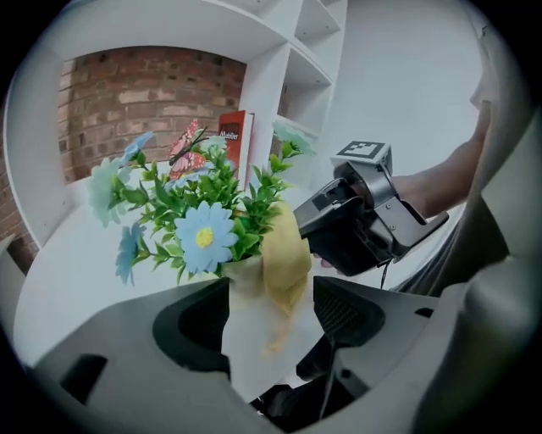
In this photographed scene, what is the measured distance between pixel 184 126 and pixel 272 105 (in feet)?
1.21

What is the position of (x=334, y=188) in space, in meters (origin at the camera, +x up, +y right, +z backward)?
(0.031, 0.071, -0.137)

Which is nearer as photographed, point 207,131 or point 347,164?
point 347,164

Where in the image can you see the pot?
(244, 276)

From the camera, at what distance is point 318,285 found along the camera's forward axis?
0.257ft

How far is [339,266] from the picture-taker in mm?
149

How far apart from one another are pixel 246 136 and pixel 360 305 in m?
0.41

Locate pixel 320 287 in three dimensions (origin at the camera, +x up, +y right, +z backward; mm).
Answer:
(-48, 32, -76)

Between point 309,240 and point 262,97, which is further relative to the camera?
point 262,97

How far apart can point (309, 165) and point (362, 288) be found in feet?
1.97

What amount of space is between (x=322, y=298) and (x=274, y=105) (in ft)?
1.44

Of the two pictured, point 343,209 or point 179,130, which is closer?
point 343,209

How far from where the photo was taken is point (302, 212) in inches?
5.62

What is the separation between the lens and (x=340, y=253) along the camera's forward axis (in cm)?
14.8

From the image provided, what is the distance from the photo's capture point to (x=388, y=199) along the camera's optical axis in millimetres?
100

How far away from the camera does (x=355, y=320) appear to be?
0.04 m

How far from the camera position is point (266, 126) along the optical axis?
0.34m

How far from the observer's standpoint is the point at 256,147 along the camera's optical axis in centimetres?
40.0
